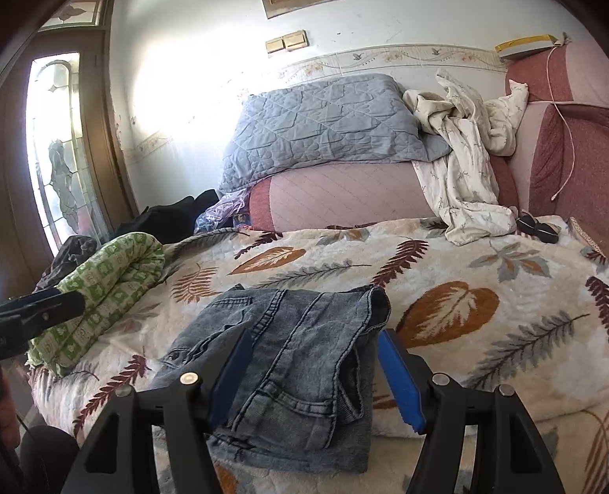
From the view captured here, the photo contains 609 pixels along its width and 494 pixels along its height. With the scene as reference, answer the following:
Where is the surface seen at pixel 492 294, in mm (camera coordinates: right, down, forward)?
(266, 62, 262)

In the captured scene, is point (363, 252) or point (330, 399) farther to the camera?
point (363, 252)

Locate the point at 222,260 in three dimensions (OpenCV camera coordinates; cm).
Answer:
(-21.8, 3.4, 61.6)

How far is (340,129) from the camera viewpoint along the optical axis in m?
0.558

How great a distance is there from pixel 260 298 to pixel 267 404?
0.144m

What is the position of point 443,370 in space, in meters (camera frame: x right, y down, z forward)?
(0.142, 0.124, 0.193)

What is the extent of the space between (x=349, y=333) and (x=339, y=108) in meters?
0.603

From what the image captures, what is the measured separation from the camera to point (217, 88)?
2.781ft

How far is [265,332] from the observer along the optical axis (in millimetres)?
227

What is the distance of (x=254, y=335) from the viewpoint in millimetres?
217

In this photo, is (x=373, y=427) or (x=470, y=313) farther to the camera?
(x=470, y=313)

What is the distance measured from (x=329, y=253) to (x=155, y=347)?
38.5 cm

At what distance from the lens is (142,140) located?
3.440ft

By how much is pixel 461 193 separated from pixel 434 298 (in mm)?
325

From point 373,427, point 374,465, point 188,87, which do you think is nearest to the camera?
point 374,465

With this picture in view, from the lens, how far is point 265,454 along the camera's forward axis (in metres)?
0.136

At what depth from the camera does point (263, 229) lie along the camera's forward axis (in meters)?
0.716

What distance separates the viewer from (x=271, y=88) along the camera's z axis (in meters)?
0.802

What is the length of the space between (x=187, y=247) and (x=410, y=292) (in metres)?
0.614

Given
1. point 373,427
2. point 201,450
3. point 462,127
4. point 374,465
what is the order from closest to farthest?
point 201,450, point 374,465, point 373,427, point 462,127

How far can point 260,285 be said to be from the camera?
0.444m

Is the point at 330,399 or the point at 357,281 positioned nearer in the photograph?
the point at 330,399

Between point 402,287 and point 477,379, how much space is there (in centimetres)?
18.9
